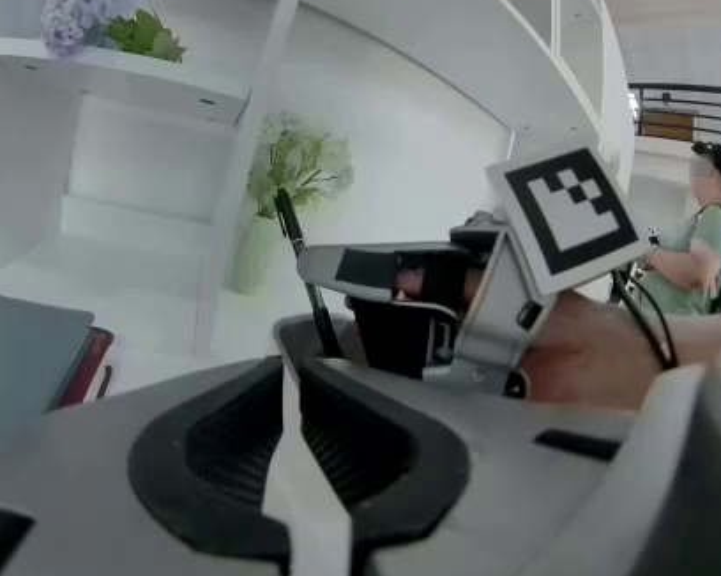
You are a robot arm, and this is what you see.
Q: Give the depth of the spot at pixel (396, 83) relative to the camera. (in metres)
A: 0.443 m from the camera.
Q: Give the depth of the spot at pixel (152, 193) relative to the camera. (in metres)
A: 0.323 m from the camera.
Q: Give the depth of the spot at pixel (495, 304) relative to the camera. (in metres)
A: 0.112 m from the camera.
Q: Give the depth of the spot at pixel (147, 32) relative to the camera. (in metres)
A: 0.110 m from the camera.
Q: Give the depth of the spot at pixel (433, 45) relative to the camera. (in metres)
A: 0.362 m from the camera.
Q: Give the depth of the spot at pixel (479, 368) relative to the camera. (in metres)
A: 0.124 m from the camera.
